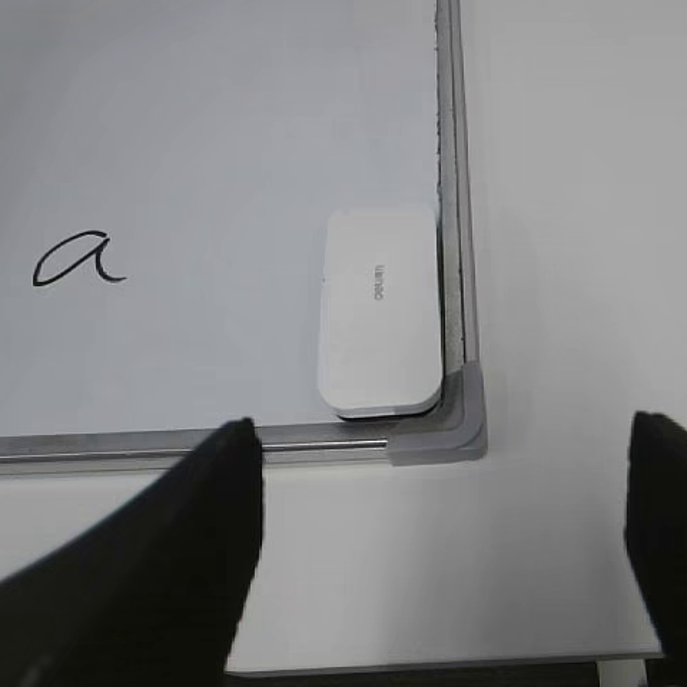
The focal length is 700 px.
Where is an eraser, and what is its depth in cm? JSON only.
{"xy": [377, 307], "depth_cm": 35.8}
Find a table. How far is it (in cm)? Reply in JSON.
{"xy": [674, 215], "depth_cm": 42.4}
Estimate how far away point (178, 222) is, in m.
0.44
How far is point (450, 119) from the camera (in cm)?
48.0
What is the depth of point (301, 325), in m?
0.39
